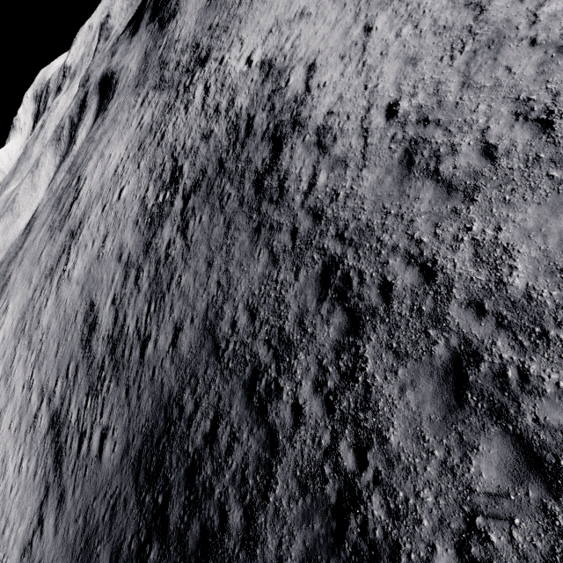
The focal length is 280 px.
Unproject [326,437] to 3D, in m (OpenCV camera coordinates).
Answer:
(1.14, 3.92, 7.06)

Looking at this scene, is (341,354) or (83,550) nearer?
(341,354)

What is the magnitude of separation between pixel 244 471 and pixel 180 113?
83.7ft

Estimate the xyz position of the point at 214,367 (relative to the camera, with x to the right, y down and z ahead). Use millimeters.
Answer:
(-2548, 3247, 10656)

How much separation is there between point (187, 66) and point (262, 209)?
25809mm

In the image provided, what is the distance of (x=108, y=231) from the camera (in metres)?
23.5

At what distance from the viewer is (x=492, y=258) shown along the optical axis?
601 centimetres

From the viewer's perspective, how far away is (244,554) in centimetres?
764

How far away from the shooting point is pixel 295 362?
27.4 ft

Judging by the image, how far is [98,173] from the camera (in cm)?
3353

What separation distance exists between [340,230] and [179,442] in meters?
9.91

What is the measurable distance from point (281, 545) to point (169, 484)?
564cm

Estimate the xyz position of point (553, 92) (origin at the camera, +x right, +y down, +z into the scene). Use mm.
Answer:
(6253, -4333, 6465)

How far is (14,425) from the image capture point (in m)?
24.0

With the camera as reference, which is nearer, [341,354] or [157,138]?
[341,354]

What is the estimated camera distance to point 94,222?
26.8 meters

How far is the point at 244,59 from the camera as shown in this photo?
19.3m

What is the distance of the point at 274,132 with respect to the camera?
13.2 metres

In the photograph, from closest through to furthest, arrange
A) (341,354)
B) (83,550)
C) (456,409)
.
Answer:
(456,409), (341,354), (83,550)

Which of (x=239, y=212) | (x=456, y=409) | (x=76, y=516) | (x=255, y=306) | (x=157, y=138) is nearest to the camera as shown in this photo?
(x=456, y=409)

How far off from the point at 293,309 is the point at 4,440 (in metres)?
31.4

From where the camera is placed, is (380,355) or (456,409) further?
(380,355)

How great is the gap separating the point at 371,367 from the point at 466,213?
4.31 meters
